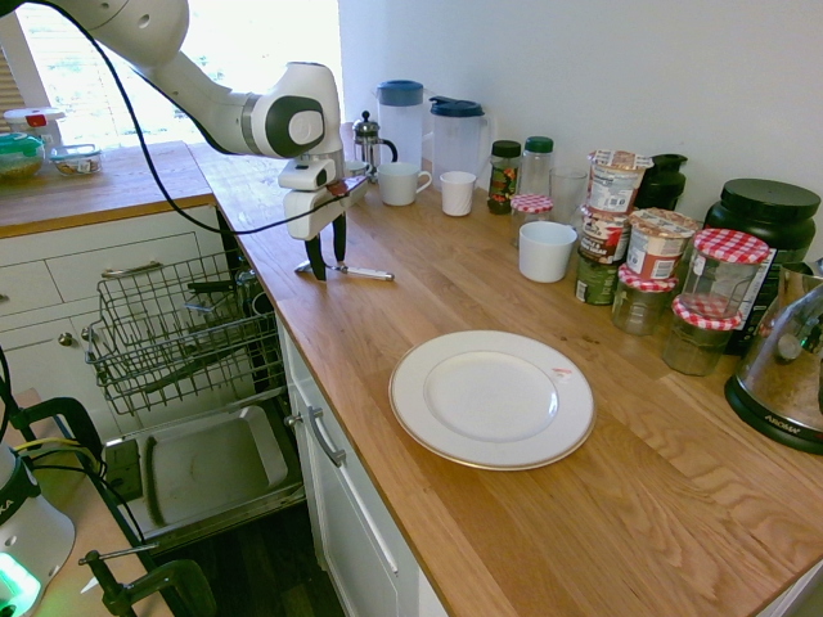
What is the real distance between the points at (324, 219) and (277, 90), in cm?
21.4
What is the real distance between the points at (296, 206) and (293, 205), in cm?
0.5
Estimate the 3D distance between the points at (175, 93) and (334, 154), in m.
0.24
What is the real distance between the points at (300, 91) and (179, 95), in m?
0.16
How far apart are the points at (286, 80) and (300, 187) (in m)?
0.15
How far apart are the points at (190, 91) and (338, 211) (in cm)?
29.6
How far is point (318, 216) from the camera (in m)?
0.81
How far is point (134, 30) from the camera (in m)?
0.49
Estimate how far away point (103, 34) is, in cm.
49.4
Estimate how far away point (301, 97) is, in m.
0.70
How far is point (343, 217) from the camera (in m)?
0.92
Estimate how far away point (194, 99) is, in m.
0.69
